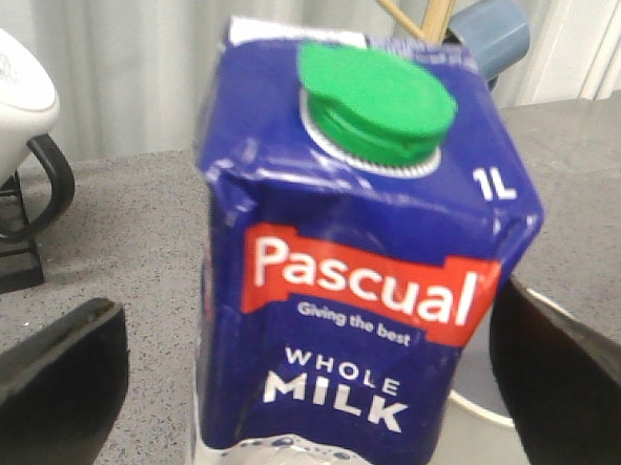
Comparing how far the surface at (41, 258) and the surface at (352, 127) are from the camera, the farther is the surface at (41, 258).
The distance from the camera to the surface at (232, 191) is 9.9 cm.
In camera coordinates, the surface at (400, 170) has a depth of 10.2 cm.
